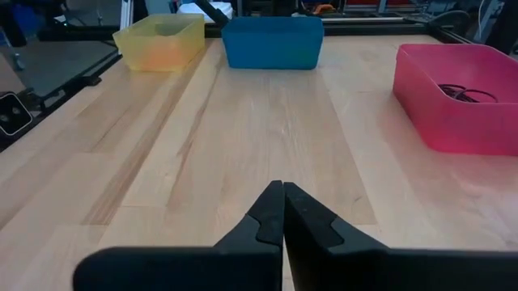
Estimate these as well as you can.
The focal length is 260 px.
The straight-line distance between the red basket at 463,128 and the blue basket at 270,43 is 31.9 centimetres.
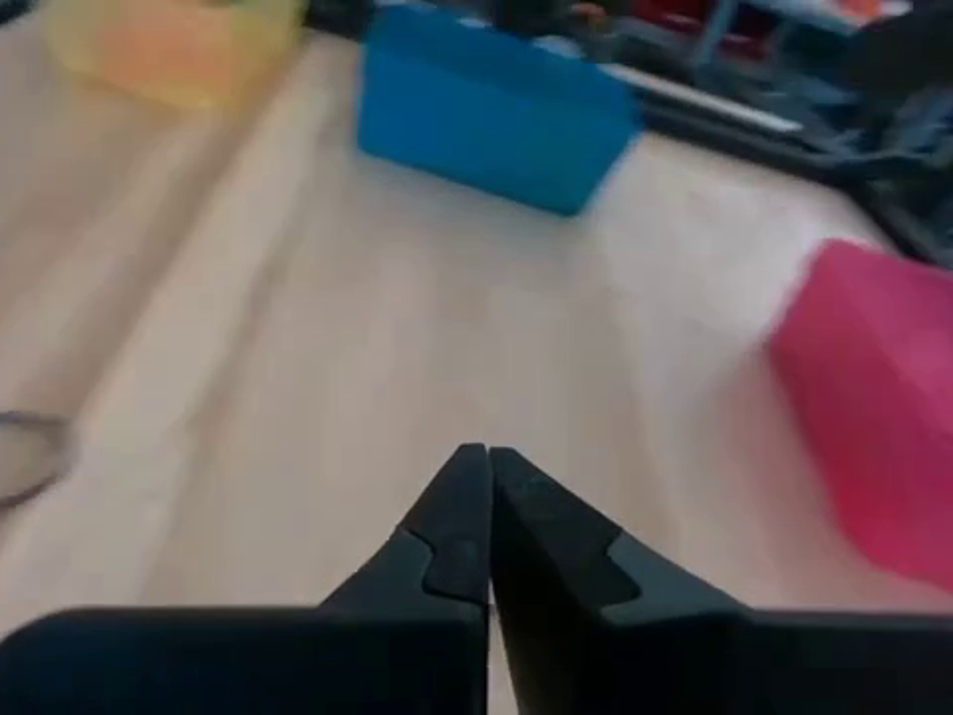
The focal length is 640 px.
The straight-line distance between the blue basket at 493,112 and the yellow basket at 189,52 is 18.8 centimetres.
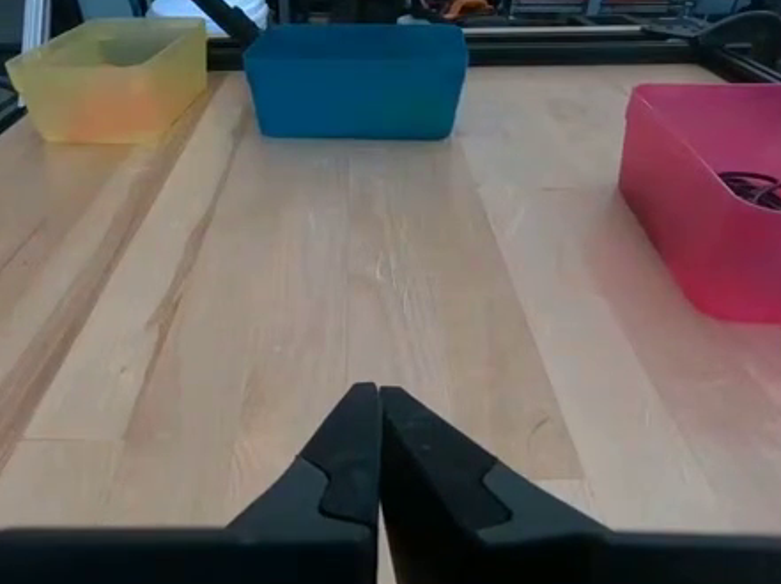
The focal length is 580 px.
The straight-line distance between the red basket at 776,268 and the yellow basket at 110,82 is 46.8 centimetres.
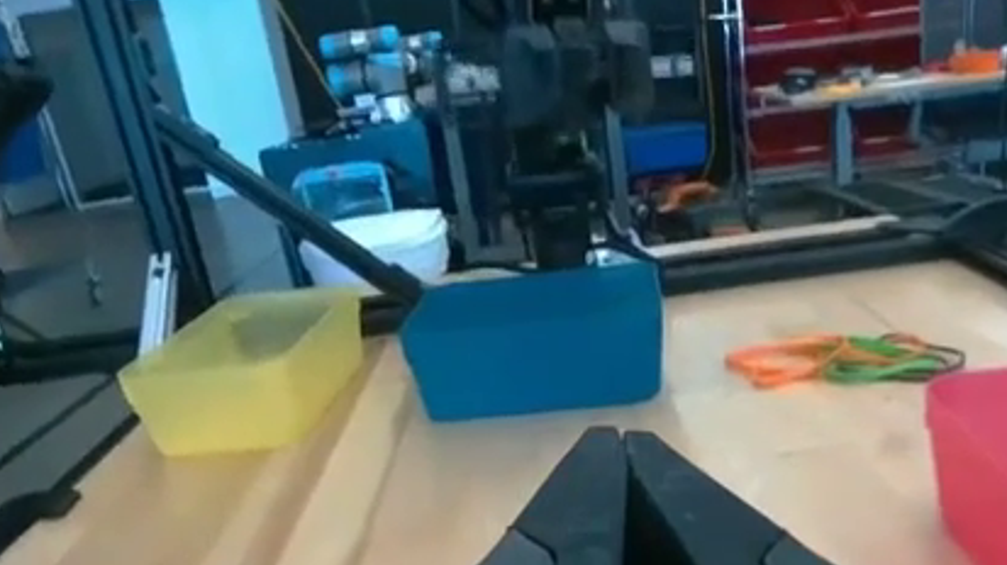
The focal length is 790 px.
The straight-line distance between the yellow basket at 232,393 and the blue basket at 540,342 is 21.4 centimetres.
